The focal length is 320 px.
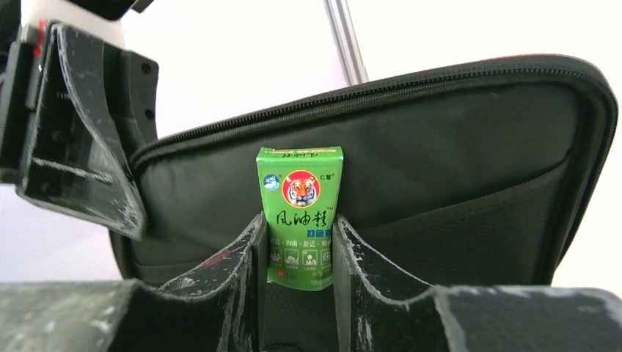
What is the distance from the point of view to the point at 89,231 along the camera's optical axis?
0.543 metres

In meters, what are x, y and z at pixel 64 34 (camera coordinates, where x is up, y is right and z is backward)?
(0.076, -0.131, -0.166)

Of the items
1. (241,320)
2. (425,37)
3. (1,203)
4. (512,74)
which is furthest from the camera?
(1,203)

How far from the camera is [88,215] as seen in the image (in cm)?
16.4

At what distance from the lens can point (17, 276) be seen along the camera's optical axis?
1.713 feet

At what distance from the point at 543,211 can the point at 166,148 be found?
18.0 cm

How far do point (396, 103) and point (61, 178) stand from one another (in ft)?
0.596

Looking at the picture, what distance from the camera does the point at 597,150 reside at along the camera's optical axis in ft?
0.423

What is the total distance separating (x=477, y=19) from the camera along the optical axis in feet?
1.190

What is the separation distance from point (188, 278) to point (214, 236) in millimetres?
82

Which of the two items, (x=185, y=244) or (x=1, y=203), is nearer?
(x=185, y=244)

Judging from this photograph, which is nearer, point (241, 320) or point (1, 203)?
point (241, 320)

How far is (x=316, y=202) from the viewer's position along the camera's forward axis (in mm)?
127

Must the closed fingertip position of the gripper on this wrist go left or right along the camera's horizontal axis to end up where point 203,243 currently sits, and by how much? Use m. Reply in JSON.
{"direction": "left", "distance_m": 0.050}

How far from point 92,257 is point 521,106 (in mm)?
661

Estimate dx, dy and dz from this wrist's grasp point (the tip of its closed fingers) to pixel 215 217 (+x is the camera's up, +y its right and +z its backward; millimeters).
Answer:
(1, -43, -5)

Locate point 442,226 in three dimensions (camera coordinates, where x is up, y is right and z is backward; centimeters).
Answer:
(-2.2, 6.1, -14.7)

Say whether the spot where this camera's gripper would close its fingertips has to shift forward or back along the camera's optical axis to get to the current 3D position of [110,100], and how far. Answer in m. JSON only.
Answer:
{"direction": "forward", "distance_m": 0.049}

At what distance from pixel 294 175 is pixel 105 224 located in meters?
0.109

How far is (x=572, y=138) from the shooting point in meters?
0.130

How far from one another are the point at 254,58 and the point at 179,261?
18.60 inches

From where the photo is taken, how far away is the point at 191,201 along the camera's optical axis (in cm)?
15.5

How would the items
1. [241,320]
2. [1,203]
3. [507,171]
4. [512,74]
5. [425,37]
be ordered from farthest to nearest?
1. [1,203]
2. [425,37]
3. [507,171]
4. [512,74]
5. [241,320]

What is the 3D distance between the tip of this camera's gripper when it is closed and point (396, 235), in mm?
45

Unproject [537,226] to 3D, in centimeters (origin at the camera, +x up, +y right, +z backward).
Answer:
(-2.3, 10.8, -14.9)

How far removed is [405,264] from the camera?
15.5 cm

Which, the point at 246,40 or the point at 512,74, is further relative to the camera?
the point at 246,40
